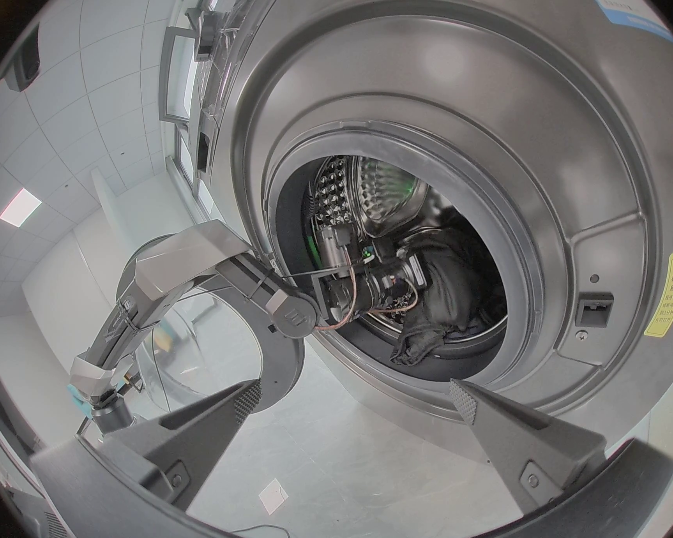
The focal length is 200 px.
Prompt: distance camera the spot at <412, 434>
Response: 39.8 centimeters

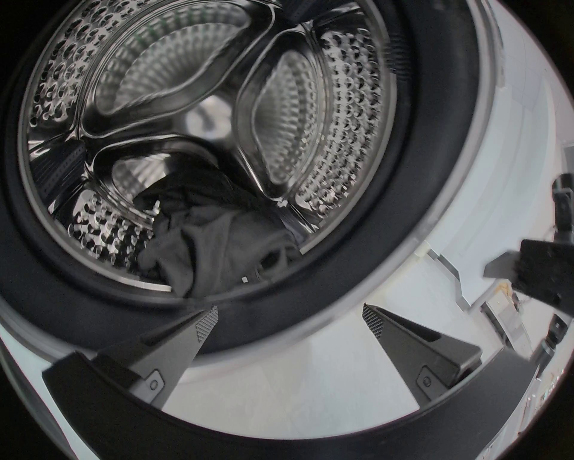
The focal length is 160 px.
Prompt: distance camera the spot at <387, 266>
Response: 12.4 centimeters

